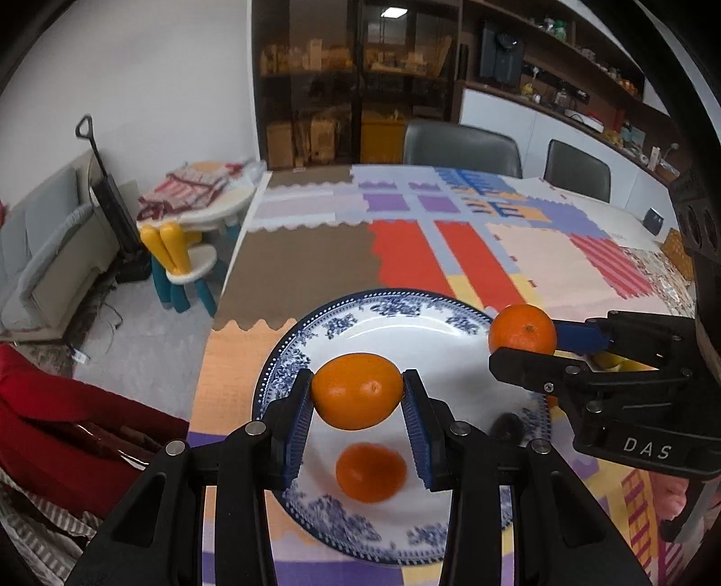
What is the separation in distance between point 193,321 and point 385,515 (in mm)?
1309

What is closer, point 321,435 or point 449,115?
point 321,435

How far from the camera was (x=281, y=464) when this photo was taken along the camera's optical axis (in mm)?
66

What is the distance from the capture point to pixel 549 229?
0.40 meters

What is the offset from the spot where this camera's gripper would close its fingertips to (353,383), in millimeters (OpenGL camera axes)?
(-1, 7, 33)

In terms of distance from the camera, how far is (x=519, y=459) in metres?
0.06

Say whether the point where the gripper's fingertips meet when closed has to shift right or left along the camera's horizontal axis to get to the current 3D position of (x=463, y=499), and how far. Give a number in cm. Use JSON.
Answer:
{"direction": "right", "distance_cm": 2.5}

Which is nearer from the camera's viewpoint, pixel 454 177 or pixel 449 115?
pixel 454 177

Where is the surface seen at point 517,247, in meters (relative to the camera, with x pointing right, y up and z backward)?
(0.228, 0.085, -0.342)

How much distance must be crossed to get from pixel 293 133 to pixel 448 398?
4.083ft

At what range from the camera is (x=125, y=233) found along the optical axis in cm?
120.4

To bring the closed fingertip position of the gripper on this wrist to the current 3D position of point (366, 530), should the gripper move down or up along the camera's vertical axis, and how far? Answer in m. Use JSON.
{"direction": "down", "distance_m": 0.091}

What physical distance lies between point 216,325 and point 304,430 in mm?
176

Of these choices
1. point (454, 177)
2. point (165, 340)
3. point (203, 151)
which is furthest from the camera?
point (203, 151)

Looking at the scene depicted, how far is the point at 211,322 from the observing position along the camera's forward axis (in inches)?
45.89

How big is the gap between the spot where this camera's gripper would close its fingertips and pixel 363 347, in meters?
0.09

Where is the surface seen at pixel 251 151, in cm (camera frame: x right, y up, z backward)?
(-56.8, 82.9, -123.8)

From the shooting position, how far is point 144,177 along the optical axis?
115.9cm

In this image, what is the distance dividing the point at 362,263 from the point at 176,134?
4.988 ft

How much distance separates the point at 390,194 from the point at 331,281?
0.23 meters

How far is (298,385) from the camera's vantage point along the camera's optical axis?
103 millimetres

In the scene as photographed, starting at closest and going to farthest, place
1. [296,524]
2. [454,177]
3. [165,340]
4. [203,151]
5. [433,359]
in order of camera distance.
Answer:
[296,524] < [433,359] < [454,177] < [165,340] < [203,151]

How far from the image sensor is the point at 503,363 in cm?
12.0

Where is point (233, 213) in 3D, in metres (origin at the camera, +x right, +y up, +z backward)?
(-0.479, 0.361, -0.954)

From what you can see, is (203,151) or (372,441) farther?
(203,151)

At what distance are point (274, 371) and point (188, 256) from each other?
3.490ft

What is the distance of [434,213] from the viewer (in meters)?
0.39
